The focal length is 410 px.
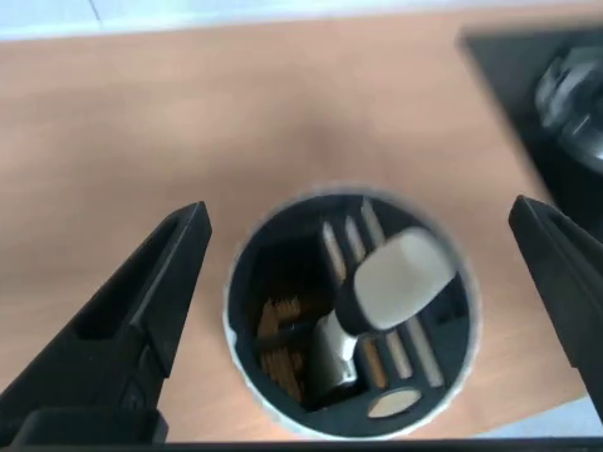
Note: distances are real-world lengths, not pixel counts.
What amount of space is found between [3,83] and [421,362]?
563 millimetres

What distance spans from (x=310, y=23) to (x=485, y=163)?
0.33m

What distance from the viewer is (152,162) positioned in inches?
18.88

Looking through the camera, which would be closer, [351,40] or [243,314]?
[243,314]

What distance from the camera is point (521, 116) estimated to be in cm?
57.7

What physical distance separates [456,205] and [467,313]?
0.31 meters

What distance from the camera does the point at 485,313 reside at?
0.44 metres

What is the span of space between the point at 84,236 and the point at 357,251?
323 mm

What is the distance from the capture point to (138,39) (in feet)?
1.82

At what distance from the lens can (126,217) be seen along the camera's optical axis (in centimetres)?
44.7

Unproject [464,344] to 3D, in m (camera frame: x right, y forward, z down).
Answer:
(0.090, 0.214, 0.065)

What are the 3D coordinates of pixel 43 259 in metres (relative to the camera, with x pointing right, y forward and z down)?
(-0.256, 0.419, 0.033)

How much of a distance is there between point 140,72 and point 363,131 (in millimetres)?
298

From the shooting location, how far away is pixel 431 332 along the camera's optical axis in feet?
0.73

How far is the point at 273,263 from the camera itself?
23.4 cm

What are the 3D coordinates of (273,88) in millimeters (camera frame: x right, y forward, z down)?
(-36, 545, -184)

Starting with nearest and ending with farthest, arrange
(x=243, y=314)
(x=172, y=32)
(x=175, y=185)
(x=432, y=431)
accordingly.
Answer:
(x=243, y=314), (x=432, y=431), (x=175, y=185), (x=172, y=32)

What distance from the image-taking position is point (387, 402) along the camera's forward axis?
0.20 m

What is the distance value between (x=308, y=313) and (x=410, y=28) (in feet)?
1.85

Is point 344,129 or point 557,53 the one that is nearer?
point 344,129

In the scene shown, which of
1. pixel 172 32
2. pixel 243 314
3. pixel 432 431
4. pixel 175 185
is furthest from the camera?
pixel 172 32

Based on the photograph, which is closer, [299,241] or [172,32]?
[299,241]

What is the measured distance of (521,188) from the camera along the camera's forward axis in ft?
1.72
